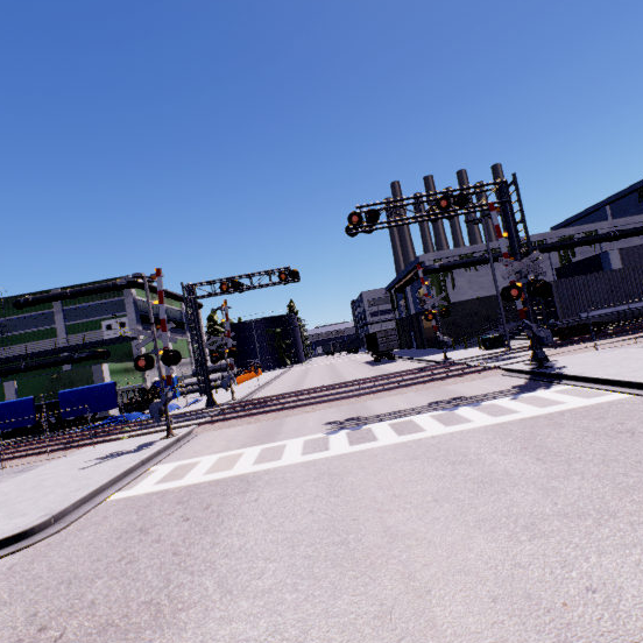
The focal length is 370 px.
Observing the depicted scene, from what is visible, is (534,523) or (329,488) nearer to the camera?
(534,523)

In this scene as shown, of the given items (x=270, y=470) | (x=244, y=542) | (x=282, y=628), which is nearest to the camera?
(x=282, y=628)

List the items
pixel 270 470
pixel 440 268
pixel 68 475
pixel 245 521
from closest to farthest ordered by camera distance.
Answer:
pixel 245 521 < pixel 270 470 < pixel 68 475 < pixel 440 268

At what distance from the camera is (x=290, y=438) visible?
12.9 m

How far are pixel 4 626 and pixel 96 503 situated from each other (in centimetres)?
470

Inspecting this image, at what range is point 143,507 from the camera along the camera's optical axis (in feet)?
28.6

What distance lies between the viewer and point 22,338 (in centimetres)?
4328

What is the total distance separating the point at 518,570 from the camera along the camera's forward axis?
13.4ft

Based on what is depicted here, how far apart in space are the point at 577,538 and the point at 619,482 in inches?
72.0

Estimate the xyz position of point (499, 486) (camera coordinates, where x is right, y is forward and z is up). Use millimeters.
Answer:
(3039, 6228, -2826)

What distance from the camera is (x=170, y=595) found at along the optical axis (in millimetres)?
4959

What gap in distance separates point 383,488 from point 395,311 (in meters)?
54.9

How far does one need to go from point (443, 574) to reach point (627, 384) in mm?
9984

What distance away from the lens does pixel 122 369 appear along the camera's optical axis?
127 feet

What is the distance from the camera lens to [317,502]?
704 centimetres

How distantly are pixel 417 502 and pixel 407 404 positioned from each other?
8842 millimetres

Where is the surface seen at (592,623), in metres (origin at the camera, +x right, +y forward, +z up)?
(2.43, 3.22, -2.72)

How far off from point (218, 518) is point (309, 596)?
135 inches

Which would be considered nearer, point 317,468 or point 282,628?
point 282,628

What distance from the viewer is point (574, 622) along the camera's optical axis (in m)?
3.27

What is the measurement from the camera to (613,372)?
12.3 metres

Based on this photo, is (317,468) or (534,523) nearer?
(534,523)

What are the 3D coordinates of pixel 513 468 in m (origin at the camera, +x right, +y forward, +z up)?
(3.59, 6.82, -2.77)
